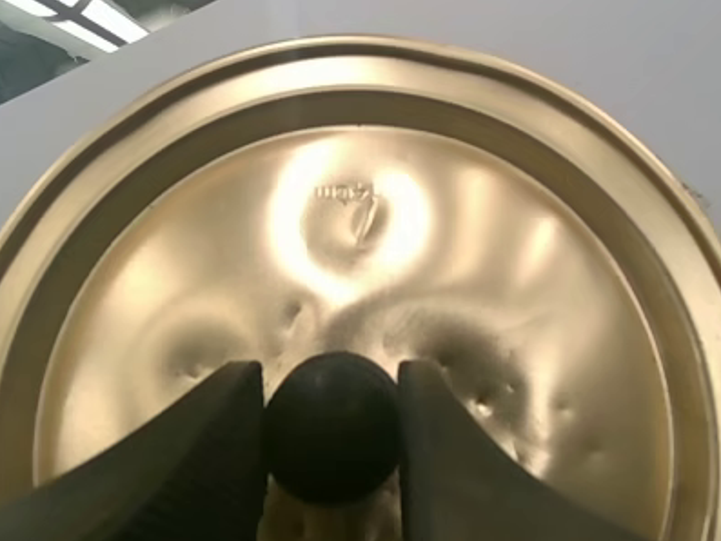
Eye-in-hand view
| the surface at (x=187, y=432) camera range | 10 cm |
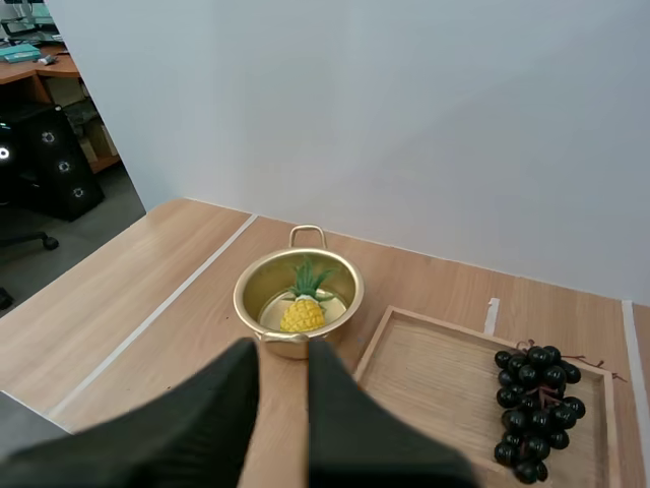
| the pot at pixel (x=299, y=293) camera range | 53 cm |
